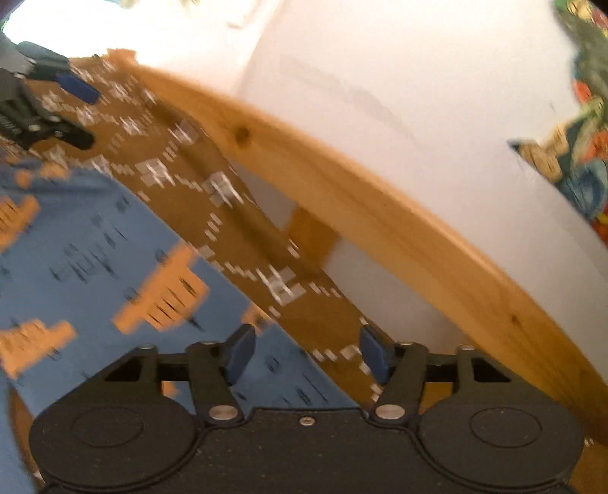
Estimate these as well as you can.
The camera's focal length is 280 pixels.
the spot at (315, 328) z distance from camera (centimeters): 21.0
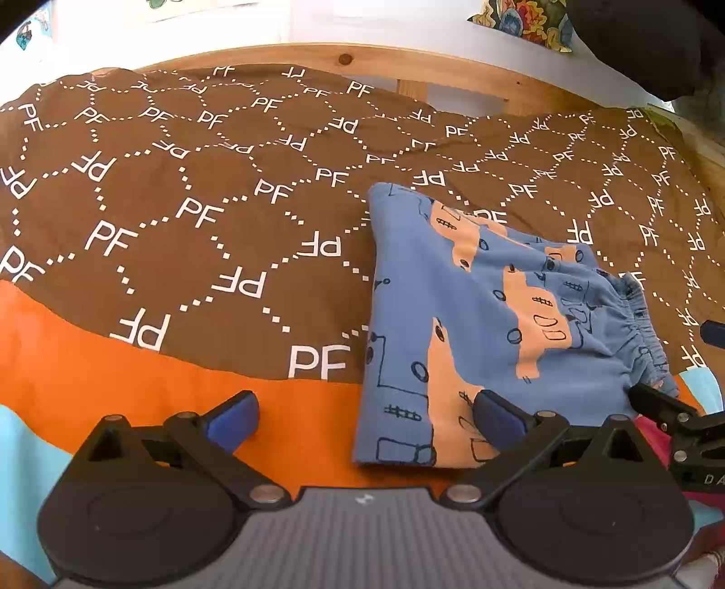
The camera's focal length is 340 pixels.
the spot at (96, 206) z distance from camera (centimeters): 17.2
